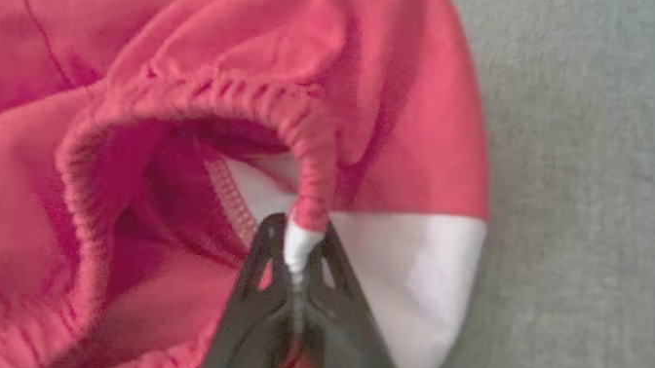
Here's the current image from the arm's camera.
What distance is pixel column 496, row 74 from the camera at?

~15.6 centimetres

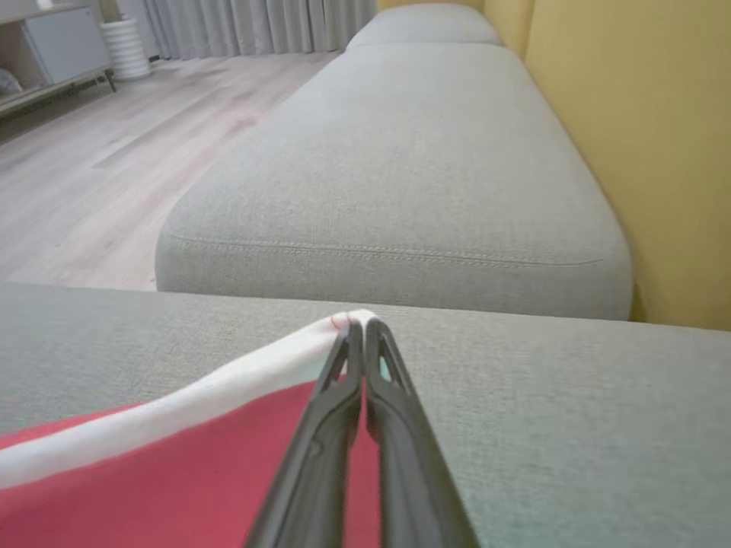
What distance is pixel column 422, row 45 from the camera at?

~109.6 centimetres

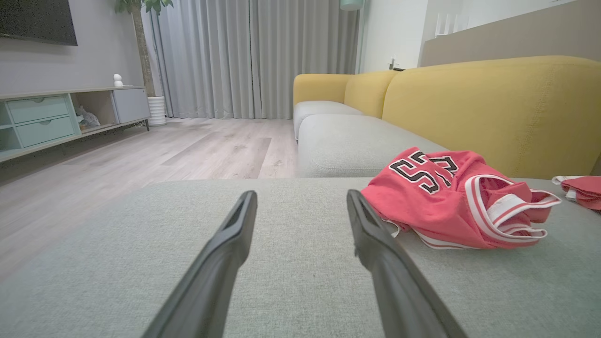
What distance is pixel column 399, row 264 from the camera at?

~6.9 centimetres

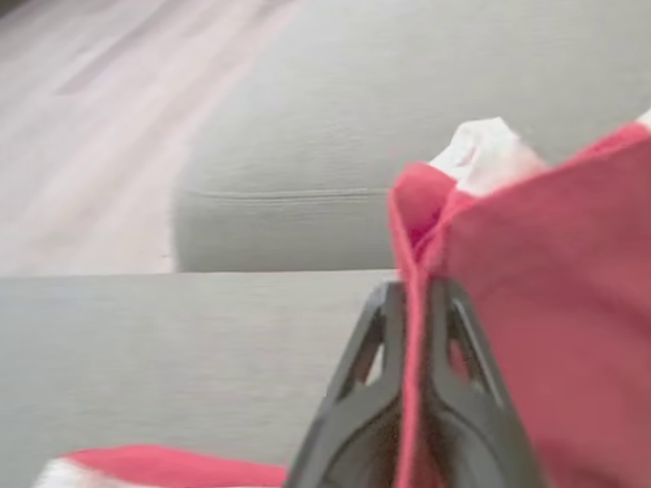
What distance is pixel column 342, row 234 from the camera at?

~48.4 centimetres

